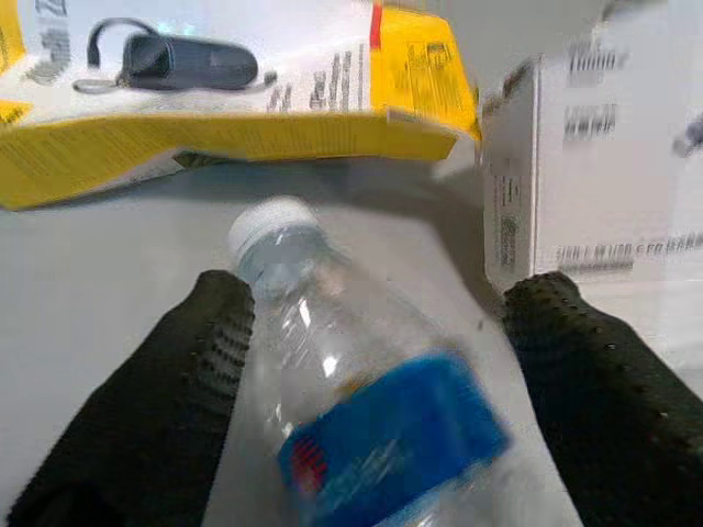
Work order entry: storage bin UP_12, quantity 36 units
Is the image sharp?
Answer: No, it's somewhat blurry
distance from camera to the white printed box near (593, 176)?
Answer: About 4.5 inches
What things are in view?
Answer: Clear bottle, yellow and white package, white box, black gripper fingers
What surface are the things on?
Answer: A plain white or light grey surface
Distance from the surface at (43, 345) to the yellow cardboard package near (220, 132)?
Answer: About 3.4 inches
Is the surface at (469, 343) set back farther from the camera than the surface at (354, 222)? Yes or no?
Answer: No
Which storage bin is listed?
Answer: UP_12
